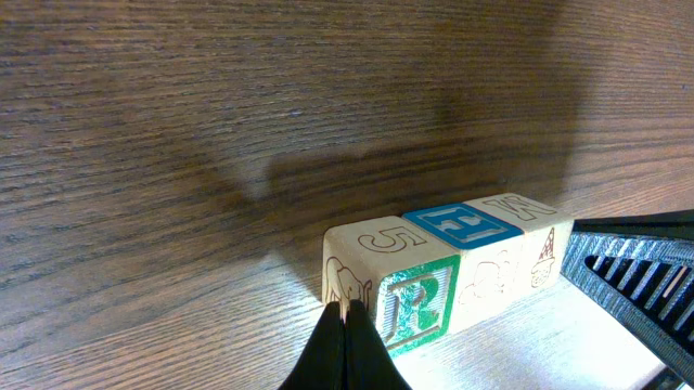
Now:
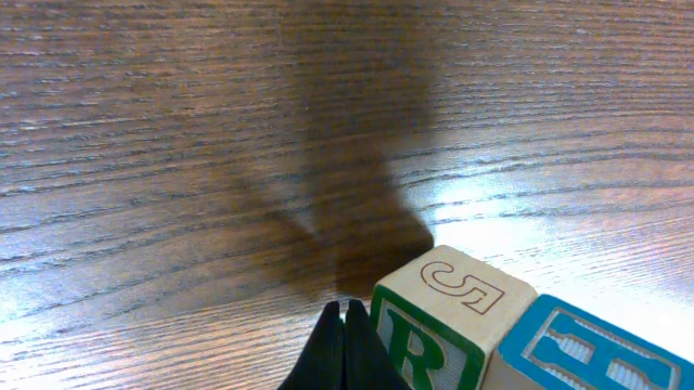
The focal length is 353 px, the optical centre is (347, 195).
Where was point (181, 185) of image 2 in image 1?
[65, 217]
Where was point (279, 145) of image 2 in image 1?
[168, 171]
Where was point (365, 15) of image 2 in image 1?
[243, 45]
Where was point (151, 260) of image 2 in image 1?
[37, 295]
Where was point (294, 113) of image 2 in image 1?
[180, 139]
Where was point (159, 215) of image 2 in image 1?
[43, 249]
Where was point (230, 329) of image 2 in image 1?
[137, 353]
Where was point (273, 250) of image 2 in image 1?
[174, 271]
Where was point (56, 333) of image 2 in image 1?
out of view
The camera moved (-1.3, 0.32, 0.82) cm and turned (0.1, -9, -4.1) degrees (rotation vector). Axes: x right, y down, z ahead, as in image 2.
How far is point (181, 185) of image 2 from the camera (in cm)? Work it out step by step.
Match in image 1: (65, 217)
Lens distortion: small
Without the rotation = (65, 217) rotated by (-0.1, 9, 4.1) degrees = (146, 199)
Disparity in x = 146 - 181 = -35 px
Pixels from centre = 146 - 347 = -201 px
Depth = (focal length · move right - pixels from centre · move ahead) / disparity = (353 · (-1.3) - (-201) · 0.82) / (-35) = (-458.9 - (-164.82)) / (-35) = -294.08 / (-35) = 8.4 cm
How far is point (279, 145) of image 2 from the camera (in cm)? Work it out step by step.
Match in image 1: (168, 171)
Lens distortion: small
Without the rotation = (168, 171) rotated by (-0.1, 9, 4.1) degrees = (235, 163)
Disparity in x = 235 - 279 = -44 px
Pixels from centre = 235 - 347 = -112 px
Depth = (focal length · move right - pixels from centre · move ahead) / disparity = (353 · (-1.3) - (-112) · 0.82) / (-44) = (-458.9 - (-91.84)) / (-44) = -367.06 / (-44) = 8.3 cm
